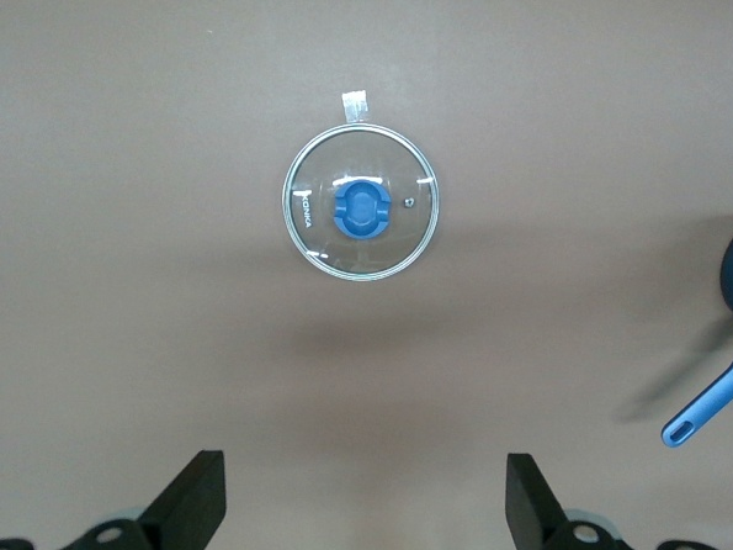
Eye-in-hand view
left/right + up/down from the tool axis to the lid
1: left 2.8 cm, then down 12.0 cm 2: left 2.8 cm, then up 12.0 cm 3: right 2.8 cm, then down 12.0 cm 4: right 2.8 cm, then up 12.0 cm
2

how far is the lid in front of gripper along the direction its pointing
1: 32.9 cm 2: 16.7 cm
1

